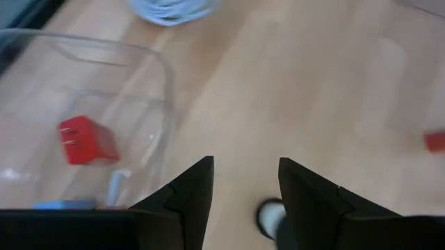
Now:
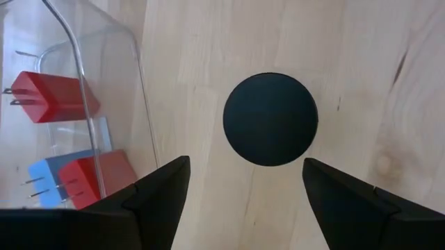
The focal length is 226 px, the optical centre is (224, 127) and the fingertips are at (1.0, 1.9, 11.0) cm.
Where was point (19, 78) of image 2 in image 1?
[74, 120]
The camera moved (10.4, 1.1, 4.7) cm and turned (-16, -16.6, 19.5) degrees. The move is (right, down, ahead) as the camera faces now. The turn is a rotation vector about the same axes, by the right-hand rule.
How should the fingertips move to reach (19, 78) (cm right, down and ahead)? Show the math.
Same point in image 1: (74, 120)
Lens distortion: small
Without the rotation = (74, 120) rotated by (16, 16.6, -19.5) degrees = (148, 96)
Disparity in x = 148 − 19 = 129 px
Pixels from centre = 148 − 224 = -76 px
Depth = (focal length × move right − pixels from centre × move ahead) / disparity = (226 × 10.4 − (-76) × 4.7) / 129 = (2350.4 − (-357.2)) / 129 = 2707.6 / 129 = 21.0 cm
Right of the camera ≈ -19.4 cm
Down from the camera ≈ -4.6 cm
From the fingertips = (right, down, depth) − fingertips = (-19.4, -4.6, 21.0) − (1.0, 1.9, 11.0) = (-20.4, -6.5, 10.0) cm
Is that point where the fingertips would close? no
